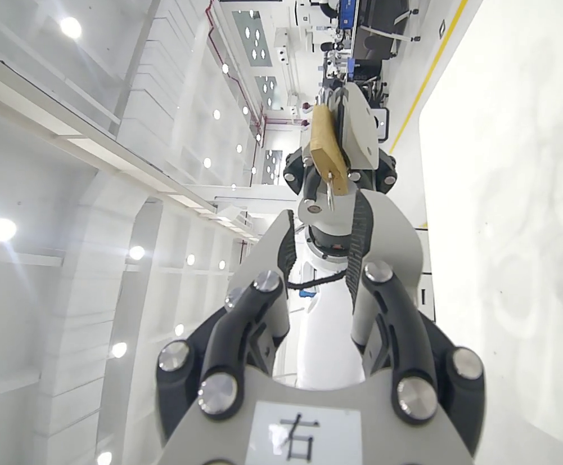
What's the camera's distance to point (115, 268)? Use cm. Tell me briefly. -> From where the picture was taken, point (115, 268) is about 366.7 centimetres away.
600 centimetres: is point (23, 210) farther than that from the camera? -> No
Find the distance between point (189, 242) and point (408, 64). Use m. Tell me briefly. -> Point (189, 242) and point (408, 64) are 4.530 metres apart.
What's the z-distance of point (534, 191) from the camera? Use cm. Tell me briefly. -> Relative to the camera, point (534, 191) sits at a depth of 27.8 centimetres.
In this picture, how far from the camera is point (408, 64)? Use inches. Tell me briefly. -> The distance from the camera to point (408, 64) is 115.3 inches.
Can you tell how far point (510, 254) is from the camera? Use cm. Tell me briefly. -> From the viewpoint of this photo, point (510, 254) is 32.3 centimetres away.
